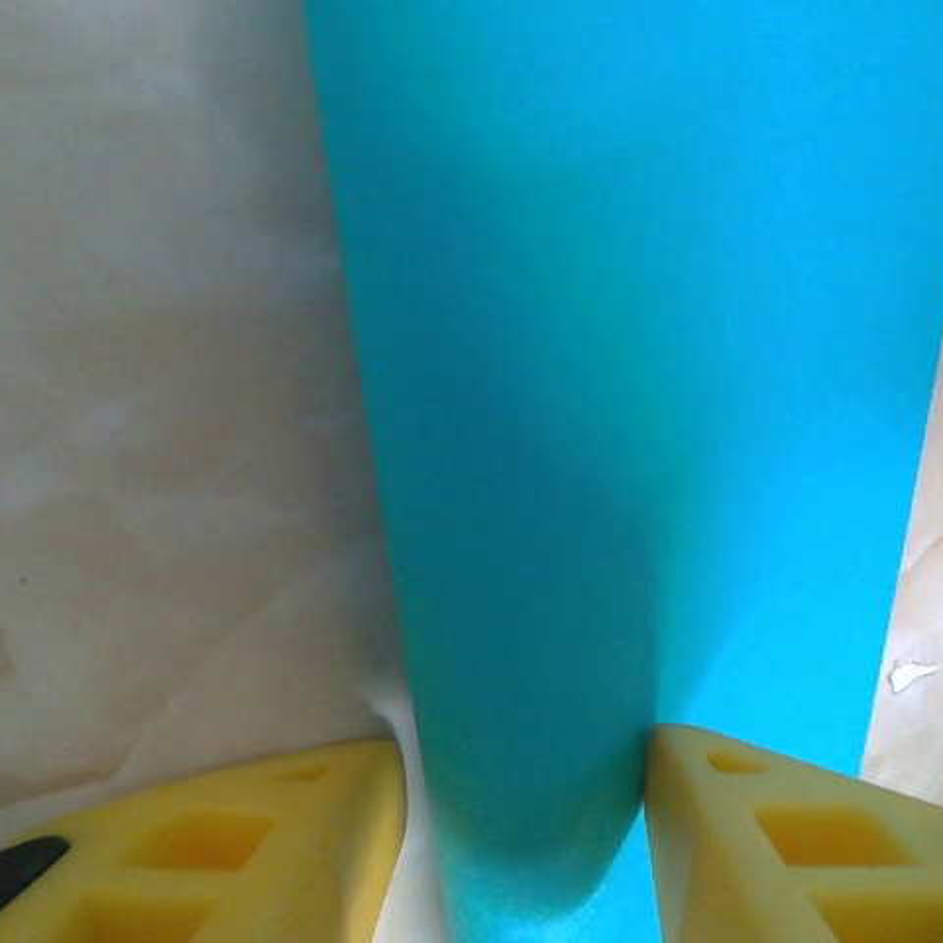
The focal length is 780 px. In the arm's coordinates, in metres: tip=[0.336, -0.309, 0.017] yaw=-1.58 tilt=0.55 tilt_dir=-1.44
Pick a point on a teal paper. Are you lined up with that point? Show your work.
Teal paper: pixel (651, 230)
Going straight down, the gripper lands at: (512, 760)
Error right in the picture ≈ 0.016 m
Error up in the picture ≈ 0.061 m
Picture right, in the arm's axes = (cos(yaw), sin(yaw)) = (cos(-1.58), sin(-1.58)) = (-0.009, -1.000)
Picture up, in the arm's axes = (-sin(yaw), cos(yaw)) = (1.000, -0.009)
Move = error right × picture right + error up × picture up = 0.016 × (-0.009, -1.000) + 0.061 × (1.000, -0.009) = (0.061, -0.017) m
New position = tip + move = (0.336, -0.309) + (0.061, -0.017) = (0.397, -0.326) m
Distance to move = √(0.061² + (-0.017)²) = 0.063 m
Lined up (within 0.02 m)? 0.063 ≥ 0.02, so no
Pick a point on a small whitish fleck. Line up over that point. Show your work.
Small whitish fleck: pixel (904, 672)
Going straight down, the gripper lands at: (512, 760)
Error right in the picture ≈ 0.089 m
Error up in the picture ≈ -0.021 m, ignoring height (the point only appears above the landing spot because of the viewpoint)
Picture right, in the arm's axes = (cos(yaw), sin(yaw)) = (cos(-1.58), sin(-1.58)) = (-0.009, -1.000)
Picture up, in the arm's axes = (-sin(yaw), cos(yaw)) = (1.000, -0.009)
Move = error right × picture right + error up × picture up = 0.089 × (-0.009, -1.000) + (-0.021) × (1.000, -0.009) = (-0.022, -0.089) m
New position = tip + move = (0.336, -0.309) + (-0.022, -0.089) = (0.314, -0.398) m
Distance to move = √((-0.022)² + (-0.089)²) = 0.092 m
Lined up already (within 0.02 m)? 0.092 ≥ 0.02, so no
